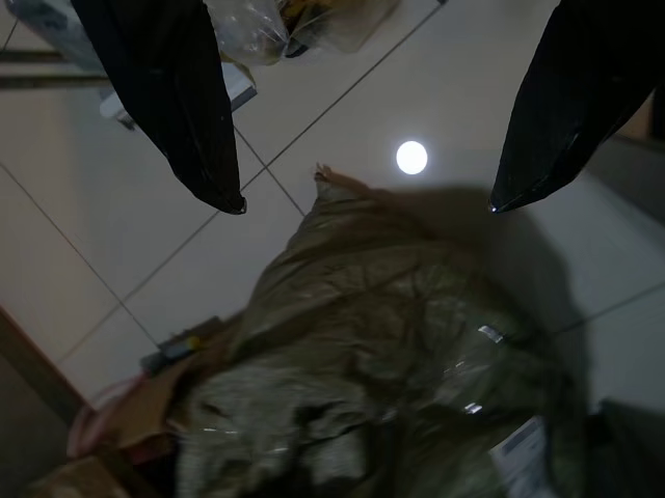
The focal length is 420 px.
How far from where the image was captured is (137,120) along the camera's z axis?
7.9cm

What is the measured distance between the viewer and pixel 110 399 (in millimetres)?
961

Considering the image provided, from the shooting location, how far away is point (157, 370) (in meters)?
0.912

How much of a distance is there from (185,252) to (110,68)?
812mm

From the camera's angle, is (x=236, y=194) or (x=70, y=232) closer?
(x=236, y=194)

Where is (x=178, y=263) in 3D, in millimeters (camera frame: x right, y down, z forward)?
(-309, 38, 845)

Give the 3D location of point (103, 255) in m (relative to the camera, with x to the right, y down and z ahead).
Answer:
(-0.485, 0.025, 0.891)

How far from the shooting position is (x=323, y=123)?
715mm

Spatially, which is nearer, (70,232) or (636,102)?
(636,102)

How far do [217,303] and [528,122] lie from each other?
0.804m

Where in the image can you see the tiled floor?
(115, 239)

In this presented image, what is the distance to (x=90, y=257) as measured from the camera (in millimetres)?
901

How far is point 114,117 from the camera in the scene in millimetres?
794

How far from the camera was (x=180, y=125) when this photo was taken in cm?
7.6

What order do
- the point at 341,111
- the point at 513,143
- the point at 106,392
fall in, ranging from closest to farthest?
1. the point at 513,143
2. the point at 341,111
3. the point at 106,392

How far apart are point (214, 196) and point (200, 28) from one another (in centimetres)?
3.6

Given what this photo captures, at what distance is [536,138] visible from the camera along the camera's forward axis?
0.093 m
